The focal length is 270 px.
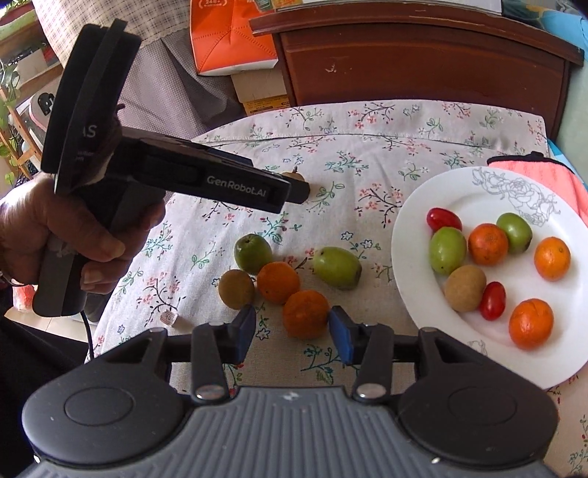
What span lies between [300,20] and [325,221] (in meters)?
0.261

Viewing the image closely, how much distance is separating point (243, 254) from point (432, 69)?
1.096 ft

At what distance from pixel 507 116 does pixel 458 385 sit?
39.1cm

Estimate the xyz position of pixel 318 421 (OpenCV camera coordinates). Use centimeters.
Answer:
(0.5, 3.3, 4.5)

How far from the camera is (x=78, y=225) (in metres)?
0.117

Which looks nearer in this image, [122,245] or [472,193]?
[122,245]

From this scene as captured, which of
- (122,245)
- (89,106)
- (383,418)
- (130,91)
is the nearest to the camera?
(383,418)

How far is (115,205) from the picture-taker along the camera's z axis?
135 mm

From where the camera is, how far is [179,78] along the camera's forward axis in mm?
423

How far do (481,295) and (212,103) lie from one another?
565 millimetres

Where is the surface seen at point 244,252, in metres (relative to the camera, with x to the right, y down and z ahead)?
(-0.034, 0.004, 0.199)

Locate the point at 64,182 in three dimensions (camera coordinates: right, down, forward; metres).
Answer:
(-0.106, -0.030, 0.093)

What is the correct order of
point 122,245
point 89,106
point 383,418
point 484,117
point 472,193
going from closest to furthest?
point 383,418 < point 89,106 < point 122,245 < point 472,193 < point 484,117

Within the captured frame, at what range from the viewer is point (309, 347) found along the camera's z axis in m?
0.167

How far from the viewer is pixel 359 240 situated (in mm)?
215

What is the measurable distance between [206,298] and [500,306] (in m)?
0.214

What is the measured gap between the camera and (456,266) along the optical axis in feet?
0.512

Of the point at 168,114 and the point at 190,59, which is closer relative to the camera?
the point at 190,59

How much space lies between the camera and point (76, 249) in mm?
124

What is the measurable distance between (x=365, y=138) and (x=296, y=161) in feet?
0.315

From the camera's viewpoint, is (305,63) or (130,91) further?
(130,91)

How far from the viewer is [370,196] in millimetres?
242

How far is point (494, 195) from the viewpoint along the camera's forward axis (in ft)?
0.643
